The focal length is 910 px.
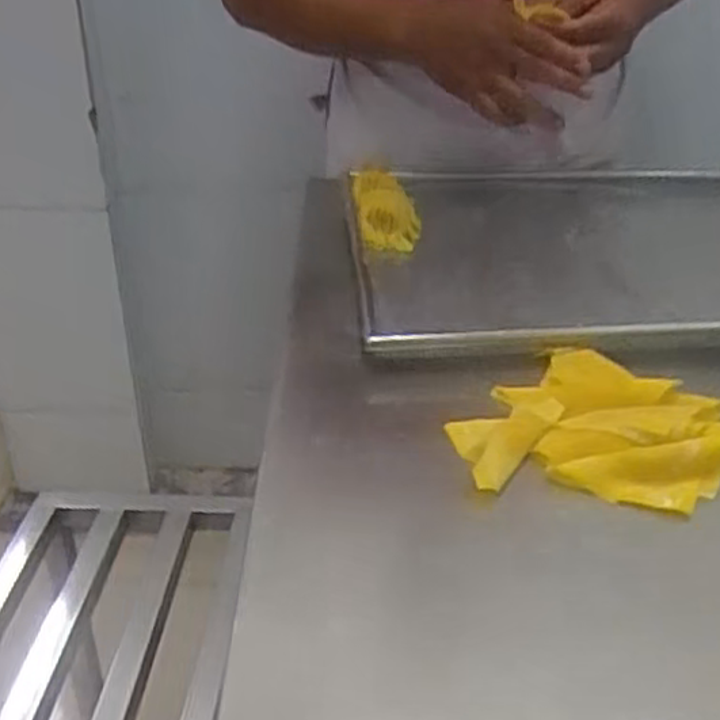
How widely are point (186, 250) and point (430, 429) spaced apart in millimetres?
992

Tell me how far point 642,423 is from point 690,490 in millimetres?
56

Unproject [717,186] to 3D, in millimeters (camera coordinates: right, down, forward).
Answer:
(407, -197, 1049)

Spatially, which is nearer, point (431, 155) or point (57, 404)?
point (431, 155)

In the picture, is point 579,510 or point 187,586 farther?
point 187,586

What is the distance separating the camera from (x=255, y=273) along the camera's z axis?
1521mm

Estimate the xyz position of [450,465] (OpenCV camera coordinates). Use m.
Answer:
(0.061, 0.071, 0.610)

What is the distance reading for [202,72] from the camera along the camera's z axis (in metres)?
1.20

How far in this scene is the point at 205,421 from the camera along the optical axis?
5.719ft

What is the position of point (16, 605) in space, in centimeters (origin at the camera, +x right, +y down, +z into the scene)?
(-41.5, 29.7, 109.2)

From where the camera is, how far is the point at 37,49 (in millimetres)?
1345

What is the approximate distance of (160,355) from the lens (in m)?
1.73

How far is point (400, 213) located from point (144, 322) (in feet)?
3.06

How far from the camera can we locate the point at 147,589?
104.6 cm

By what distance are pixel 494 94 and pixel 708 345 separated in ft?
1.10

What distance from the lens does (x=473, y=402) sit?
69.9cm

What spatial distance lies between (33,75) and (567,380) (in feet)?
3.44

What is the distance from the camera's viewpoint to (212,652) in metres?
1.03

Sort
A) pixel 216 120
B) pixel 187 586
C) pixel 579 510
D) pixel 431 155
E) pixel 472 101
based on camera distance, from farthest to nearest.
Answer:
pixel 216 120, pixel 431 155, pixel 187 586, pixel 472 101, pixel 579 510

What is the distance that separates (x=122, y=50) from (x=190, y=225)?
0.30 m

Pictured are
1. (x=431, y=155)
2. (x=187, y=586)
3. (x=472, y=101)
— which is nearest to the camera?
(x=472, y=101)

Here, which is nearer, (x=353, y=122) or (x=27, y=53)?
(x=353, y=122)

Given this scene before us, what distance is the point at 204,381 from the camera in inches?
67.23
